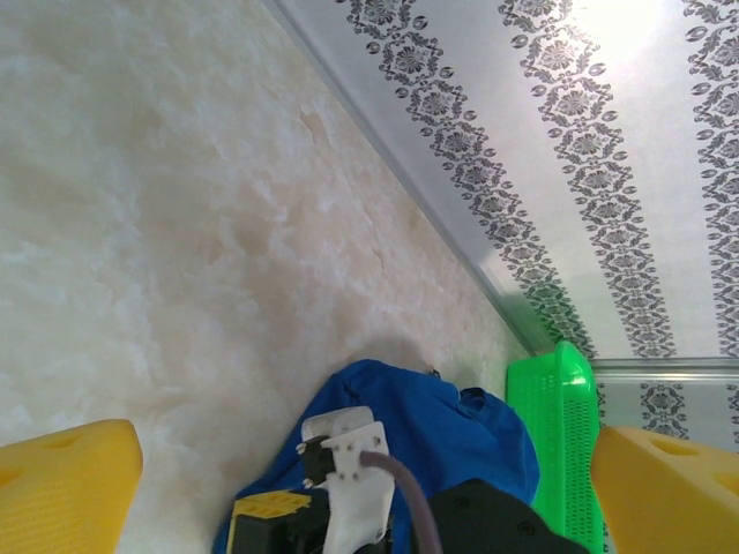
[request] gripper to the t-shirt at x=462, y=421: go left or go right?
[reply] My answer: right.
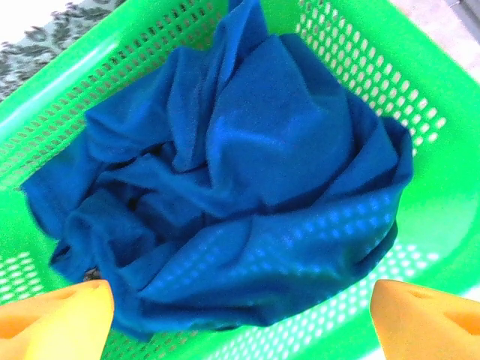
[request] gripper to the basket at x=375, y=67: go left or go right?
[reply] My answer: right.
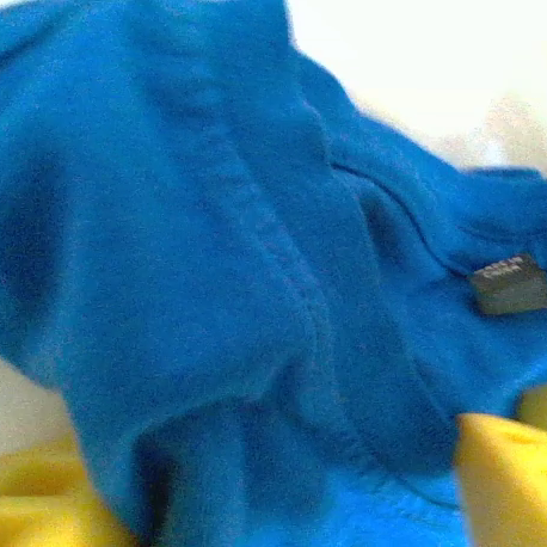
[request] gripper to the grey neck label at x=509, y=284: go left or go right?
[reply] My answer: right.
